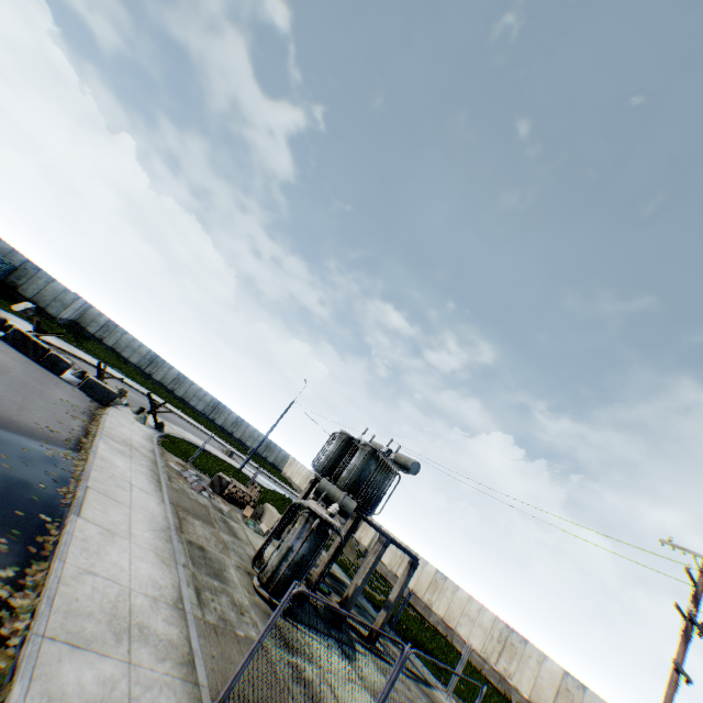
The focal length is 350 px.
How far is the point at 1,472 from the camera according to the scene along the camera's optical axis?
7.91 metres

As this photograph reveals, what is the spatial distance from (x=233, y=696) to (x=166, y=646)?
1503 mm

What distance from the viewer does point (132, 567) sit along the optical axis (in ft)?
25.3

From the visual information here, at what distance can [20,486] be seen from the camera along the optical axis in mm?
7945

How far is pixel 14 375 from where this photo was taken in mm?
14211

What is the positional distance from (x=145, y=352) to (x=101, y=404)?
106 feet

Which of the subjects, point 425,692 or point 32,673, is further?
point 425,692

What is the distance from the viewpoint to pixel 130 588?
23.1 ft

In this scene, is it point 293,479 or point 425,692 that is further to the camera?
point 293,479

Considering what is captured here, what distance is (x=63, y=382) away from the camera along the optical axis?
59.5 feet

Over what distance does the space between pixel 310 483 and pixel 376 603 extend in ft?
30.1

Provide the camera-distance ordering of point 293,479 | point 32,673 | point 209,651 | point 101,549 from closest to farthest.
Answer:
1. point 32,673
2. point 209,651
3. point 101,549
4. point 293,479

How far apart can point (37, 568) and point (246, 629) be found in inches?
192

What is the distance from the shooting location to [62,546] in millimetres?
6805

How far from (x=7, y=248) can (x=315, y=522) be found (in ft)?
127

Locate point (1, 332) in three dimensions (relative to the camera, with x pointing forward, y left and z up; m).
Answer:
(18.73, 18.65, 1.02)

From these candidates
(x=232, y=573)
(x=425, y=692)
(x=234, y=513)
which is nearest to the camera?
(x=232, y=573)

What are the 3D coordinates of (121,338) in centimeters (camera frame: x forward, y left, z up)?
(4669, 3057, 168)

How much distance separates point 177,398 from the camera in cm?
5056

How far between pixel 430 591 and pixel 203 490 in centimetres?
2399

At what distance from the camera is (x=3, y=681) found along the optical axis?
4223 mm

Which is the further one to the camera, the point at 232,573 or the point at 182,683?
the point at 232,573

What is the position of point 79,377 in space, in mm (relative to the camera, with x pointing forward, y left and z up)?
(21328, 16496, -1566)
